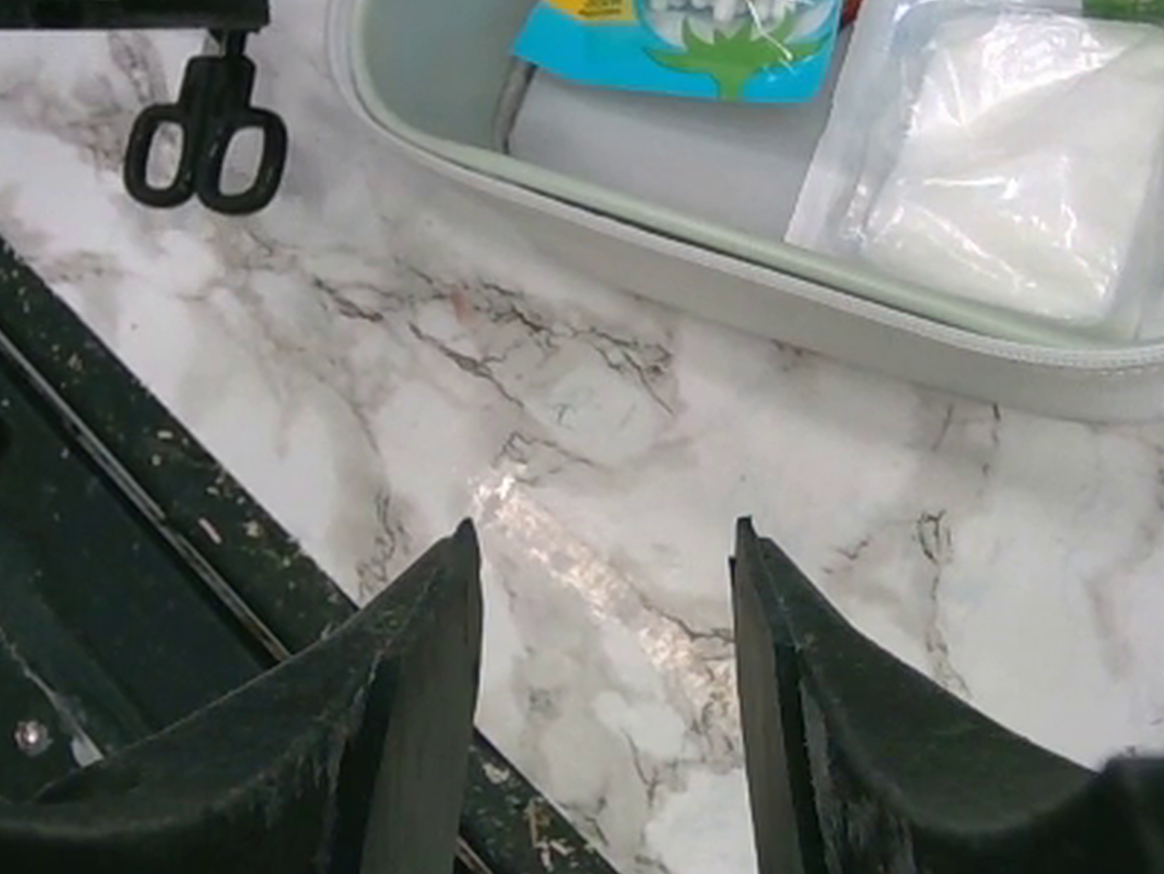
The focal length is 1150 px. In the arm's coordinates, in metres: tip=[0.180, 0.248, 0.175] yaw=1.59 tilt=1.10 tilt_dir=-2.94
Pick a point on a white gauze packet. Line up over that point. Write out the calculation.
White gauze packet: at (1025, 144)
Where the gripper would land: (842, 600)
Offset right in the picture ≈ 0.055 m
Offset up in the picture ≈ 0.102 m
Picture right, in the arm's axes = (cos(yaw), sin(yaw)) = (cos(1.59), sin(1.59)) = (-0.019, 1.000)
Picture up, in the arm's axes = (-sin(yaw), cos(yaw)) = (-1.000, -0.019)
Move = offset right × picture right + offset up × picture up = 0.055 × (-0.019, 1.000) + 0.102 × (-1.000, -0.019) = (-0.103, 0.053) m
Target = tip + move = (0.180, 0.248) + (-0.103, 0.053) = (0.077, 0.301) m
Length of the move = √((-0.103)² + 0.053²) = 0.116 m
Lined up before moving (within 0.02 m)? 0.116 ≥ 0.02, so no
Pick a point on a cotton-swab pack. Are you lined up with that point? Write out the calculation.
Cotton-swab pack: at (688, 1)
Where the gripper would land: (842, 600)
Offset right in the picture ≈ -0.025 m
Offset up in the picture ≈ 0.155 m
Picture right, in the arm's axes = (cos(yaw), sin(yaw)) = (cos(1.59), sin(1.59)) = (-0.019, 1.000)
Picture up, in the arm's axes = (-sin(yaw), cos(yaw)) = (-1.000, -0.019)
Move = offset right × picture right + offset up × picture up = -0.025 × (-0.019, 1.000) + 0.155 × (-1.000, -0.019) = (-0.155, -0.028) m
Target = tip + move = (0.180, 0.248) + (-0.155, -0.028) = (0.025, 0.220) m
Length of the move = √((-0.155)² + (-0.028)²) = 0.158 m
Lined up (within 0.02 m)? 0.158 ≥ 0.02, so no
